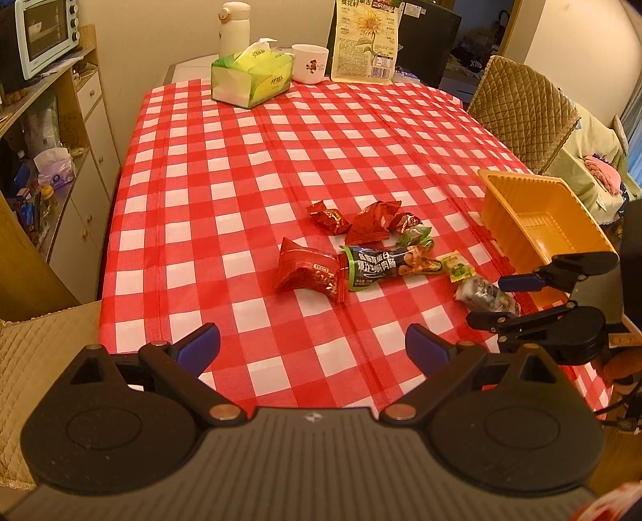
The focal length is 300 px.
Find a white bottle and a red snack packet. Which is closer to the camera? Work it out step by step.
White bottle: pixel (235, 13), depth: about 45.2 cm
Red snack packet: pixel (311, 268), depth: about 25.1 cm
Depths: 25.1 < 45.2
Answer: red snack packet
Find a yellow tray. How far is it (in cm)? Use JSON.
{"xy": [533, 216], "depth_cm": 42.3}
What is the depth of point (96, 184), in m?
0.958
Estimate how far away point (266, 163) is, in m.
0.383
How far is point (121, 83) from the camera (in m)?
0.986
